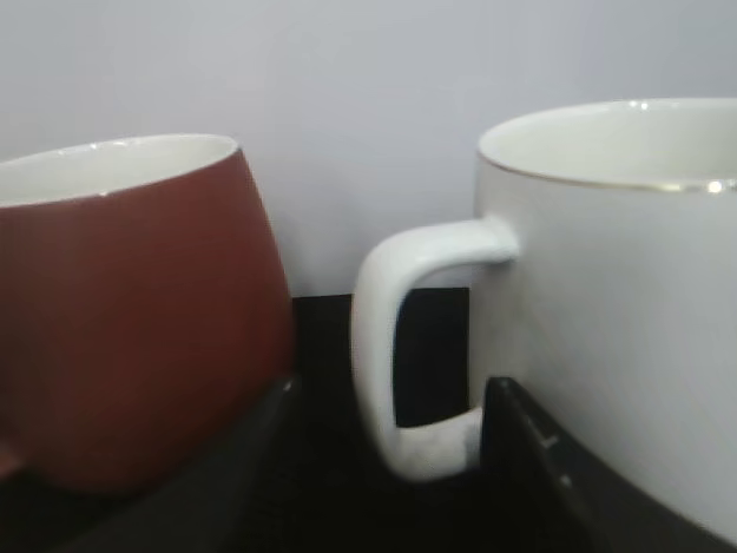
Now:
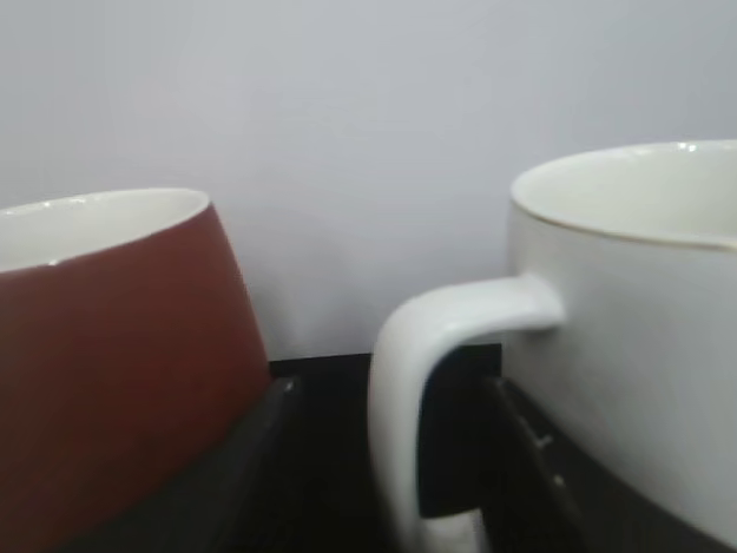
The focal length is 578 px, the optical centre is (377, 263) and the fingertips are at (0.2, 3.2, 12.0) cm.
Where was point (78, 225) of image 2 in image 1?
[122, 164]
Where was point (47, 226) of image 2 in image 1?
[95, 165]
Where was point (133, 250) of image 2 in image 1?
[171, 186]
